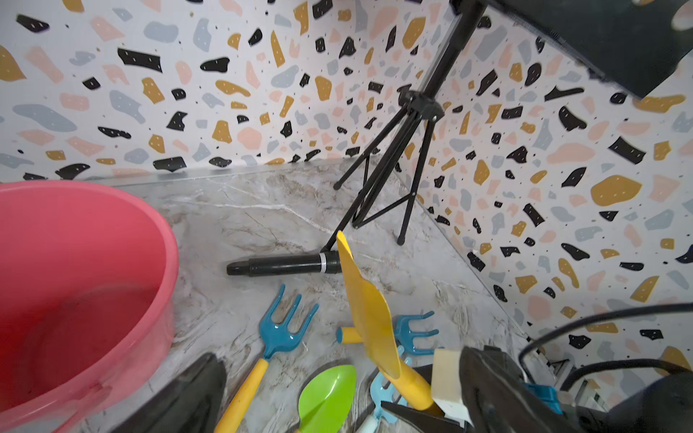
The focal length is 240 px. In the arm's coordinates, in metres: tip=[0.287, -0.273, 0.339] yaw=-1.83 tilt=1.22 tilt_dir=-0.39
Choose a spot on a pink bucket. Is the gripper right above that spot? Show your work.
Pink bucket: at (90, 248)
Where the gripper would land: (258, 430)
Offset right in the picture ≈ -0.247 m
Offset up in the picture ≈ 0.156 m
Picture right, in the arm's axes = (cos(yaw), sin(yaw)) = (cos(-1.83), sin(-1.83)) = (-0.256, -0.967)
Picture up, in the arm's axes = (-sin(yaw), cos(yaw)) = (0.967, -0.256)
Move = offset right · picture right + offset up · picture up = -0.247 · (-0.256, -0.967) + 0.156 · (0.967, -0.256) = (0.214, 0.199) m
New position = tip + move = (0.287, -0.273) + (0.214, 0.199) = (0.501, -0.074) m
Length of the move = √(0.214² + 0.199²) = 0.292 m
Lined up (within 0.02 m)? 0.292 ≥ 0.02, so no
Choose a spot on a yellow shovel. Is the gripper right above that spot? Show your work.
Yellow shovel: at (417, 396)
Where the gripper would land: (258, 430)
Offset right in the picture ≈ 0.103 m
Offset up in the picture ≈ 0.009 m
Picture right, in the arm's axes = (cos(yaw), sin(yaw)) = (cos(-1.83), sin(-1.83)) = (-0.256, -0.967)
Picture up, in the arm's axes = (-sin(yaw), cos(yaw)) = (0.967, -0.256)
Move = offset right · picture right + offset up · picture up = 0.103 · (-0.256, -0.967) + 0.009 · (0.967, -0.256) = (-0.018, -0.102) m
New position = tip + move = (0.287, -0.273) + (-0.018, -0.102) = (0.269, -0.375) m
Length of the move = √((-0.018)² + (-0.102)²) = 0.104 m
Lined up (within 0.02 m)? 0.104 ≥ 0.02, so no
